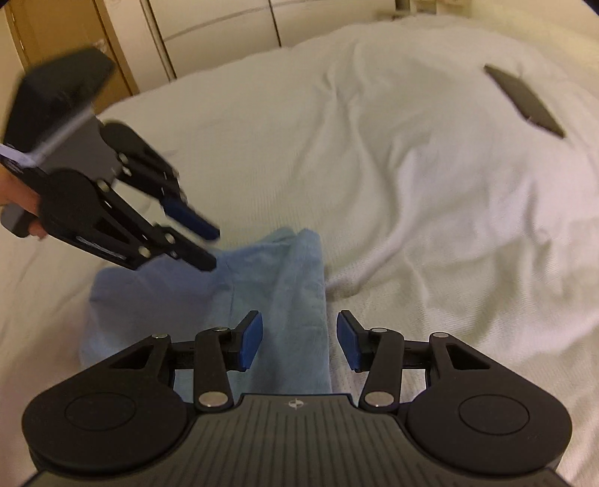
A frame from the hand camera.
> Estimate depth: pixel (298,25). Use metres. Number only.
1.262
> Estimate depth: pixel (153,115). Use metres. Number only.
0.603
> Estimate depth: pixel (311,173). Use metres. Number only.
0.297
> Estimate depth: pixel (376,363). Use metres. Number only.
0.074
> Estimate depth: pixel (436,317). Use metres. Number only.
0.176
